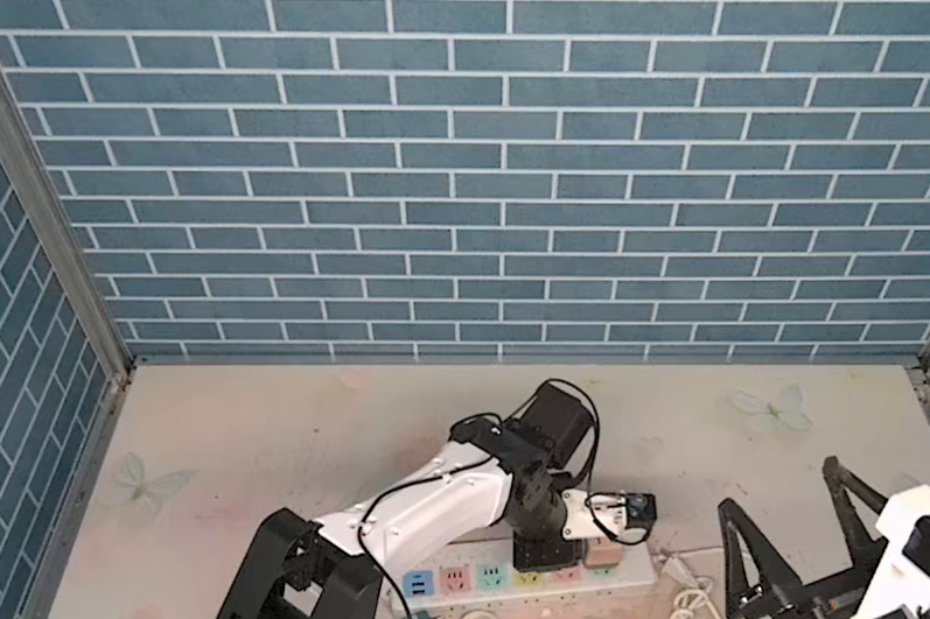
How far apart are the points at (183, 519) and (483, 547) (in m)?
0.383
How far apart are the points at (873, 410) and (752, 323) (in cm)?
20.9
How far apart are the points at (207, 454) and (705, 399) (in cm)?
67.8
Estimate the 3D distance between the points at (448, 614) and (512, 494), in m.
0.307
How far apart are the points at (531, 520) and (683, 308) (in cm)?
50.9
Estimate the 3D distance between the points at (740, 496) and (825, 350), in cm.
32.2
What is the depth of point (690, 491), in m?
1.097
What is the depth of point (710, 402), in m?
1.189
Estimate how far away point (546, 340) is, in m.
1.255
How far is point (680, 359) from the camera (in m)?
1.278
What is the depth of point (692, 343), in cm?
125.8
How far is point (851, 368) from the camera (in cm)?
124.4
